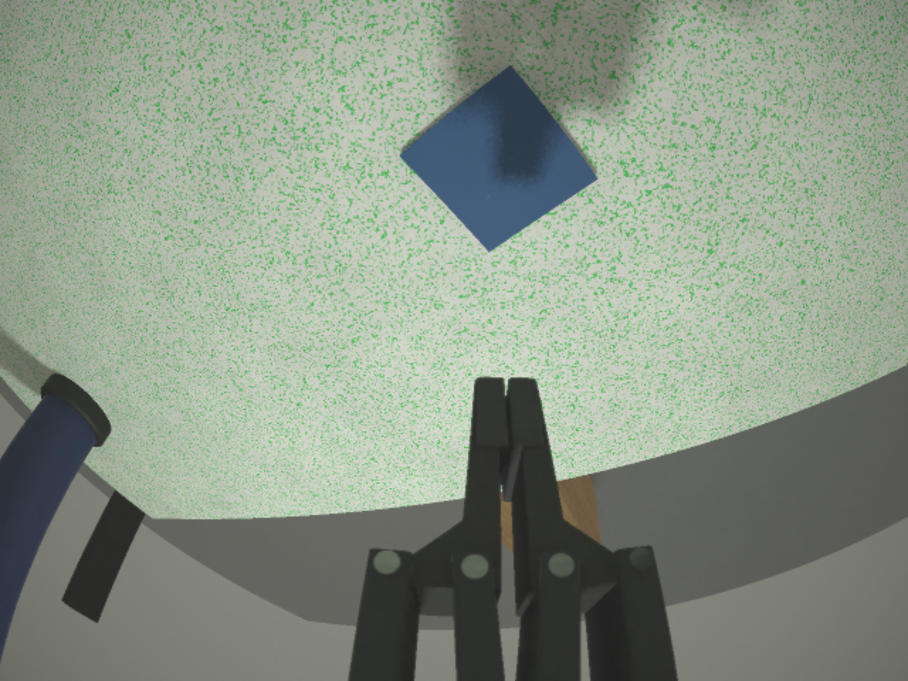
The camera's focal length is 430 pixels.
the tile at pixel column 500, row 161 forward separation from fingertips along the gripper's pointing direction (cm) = 8.8
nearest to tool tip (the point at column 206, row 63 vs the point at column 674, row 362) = point at column 674, row 362
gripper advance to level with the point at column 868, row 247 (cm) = 8.1
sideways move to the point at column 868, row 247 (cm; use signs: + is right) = 20.8
